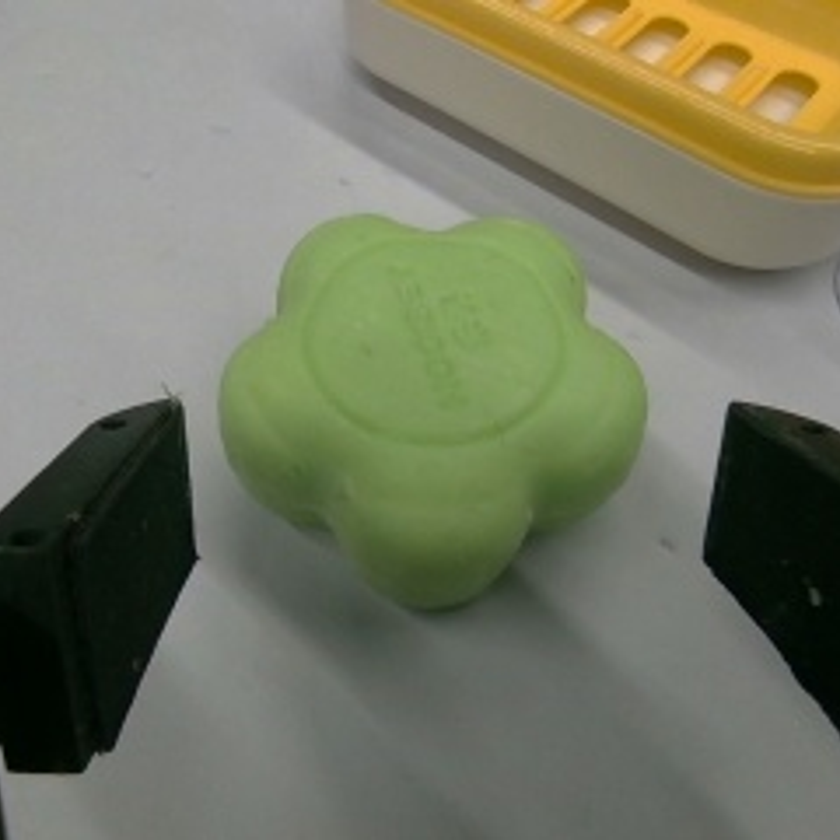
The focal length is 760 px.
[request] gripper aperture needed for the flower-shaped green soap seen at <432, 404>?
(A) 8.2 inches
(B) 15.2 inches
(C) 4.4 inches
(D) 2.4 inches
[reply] D
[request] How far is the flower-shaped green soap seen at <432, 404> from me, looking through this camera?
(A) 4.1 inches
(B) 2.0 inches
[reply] A
